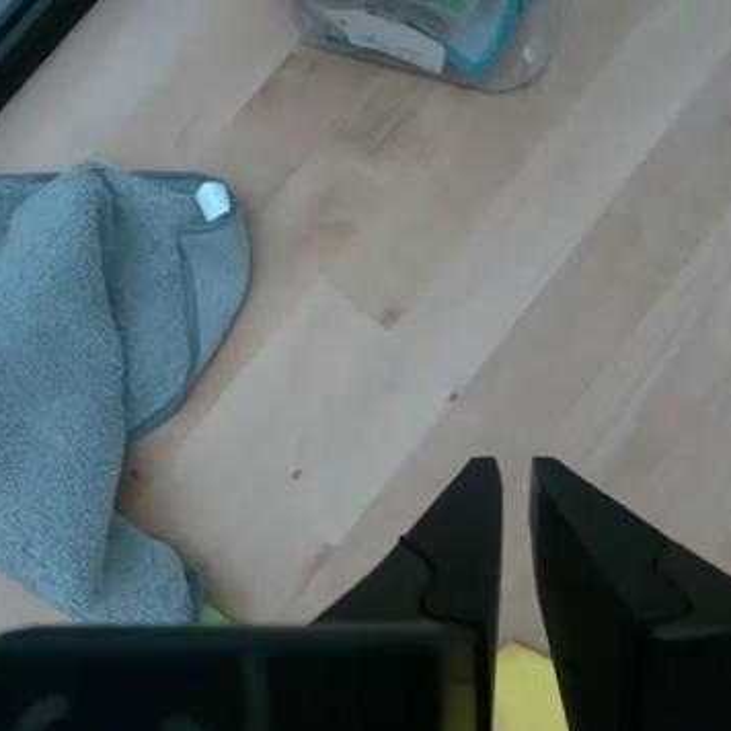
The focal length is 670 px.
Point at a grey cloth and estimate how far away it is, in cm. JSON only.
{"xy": [60, 290], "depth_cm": 30.7}
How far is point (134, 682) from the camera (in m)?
0.035
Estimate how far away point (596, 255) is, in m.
0.328
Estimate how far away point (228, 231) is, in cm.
32.6
